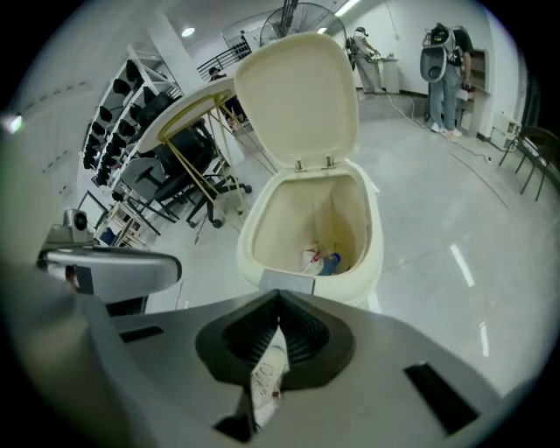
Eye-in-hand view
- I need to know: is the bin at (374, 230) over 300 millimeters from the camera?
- No
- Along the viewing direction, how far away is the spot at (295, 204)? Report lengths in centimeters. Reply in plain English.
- The range from the camera to the spot at (295, 204) is 33.1 centimeters.
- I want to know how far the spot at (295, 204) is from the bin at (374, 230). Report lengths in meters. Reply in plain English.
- The bin at (374, 230) lies at a distance from the spot at (295, 204) of about 0.210 meters.
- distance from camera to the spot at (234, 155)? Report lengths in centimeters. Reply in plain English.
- The spot at (234, 155) appears at a camera distance of 168.1 centimeters.
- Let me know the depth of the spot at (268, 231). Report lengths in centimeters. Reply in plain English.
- The spot at (268, 231) sits 26.9 centimeters from the camera.
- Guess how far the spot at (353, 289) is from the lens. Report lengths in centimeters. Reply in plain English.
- The estimated depth of the spot at (353, 289) from the camera is 12.7 centimeters.
